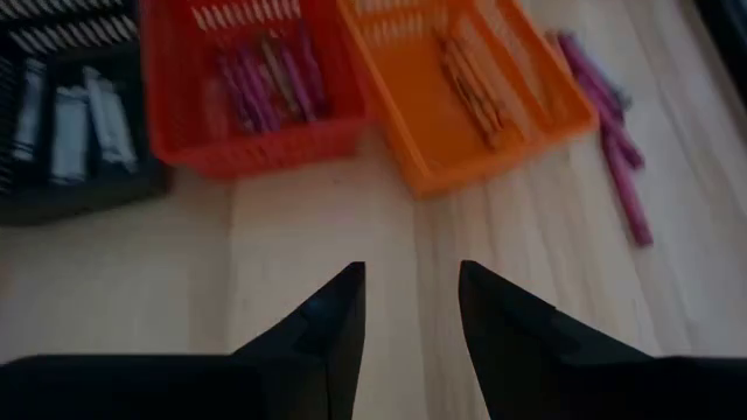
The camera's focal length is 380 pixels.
Q1. Is the gripper currently to the right of the black tray at column 37, row 202, so that it must move left? Reply YES or NO.
A1. YES

Q2. In the approach direction, what's the distance between the fingertips and the black tray at column 37, row 202? A rough figure will do.
A2. Approximately 90 millimeters

